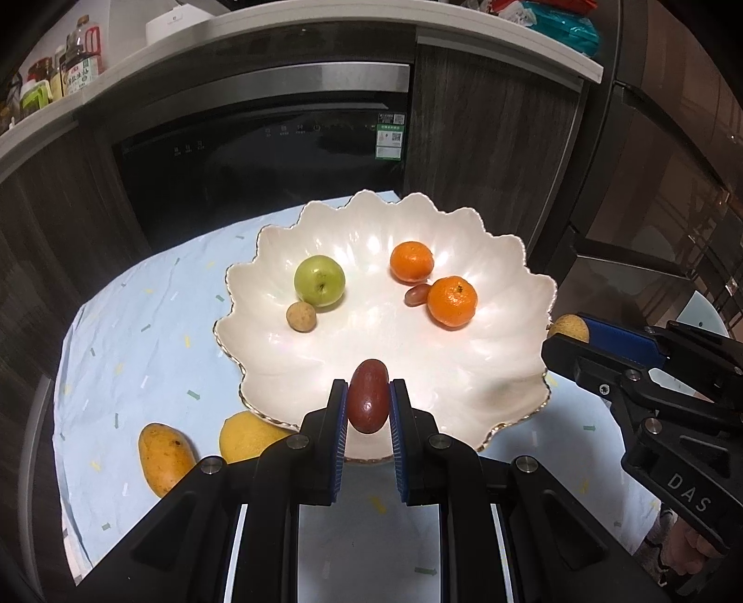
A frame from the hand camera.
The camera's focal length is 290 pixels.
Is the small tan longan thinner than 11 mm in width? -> No
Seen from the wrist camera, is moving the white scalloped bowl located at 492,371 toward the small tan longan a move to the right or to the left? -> Left
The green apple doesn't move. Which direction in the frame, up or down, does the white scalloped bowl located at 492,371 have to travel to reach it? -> Up
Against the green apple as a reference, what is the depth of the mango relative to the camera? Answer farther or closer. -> Closer
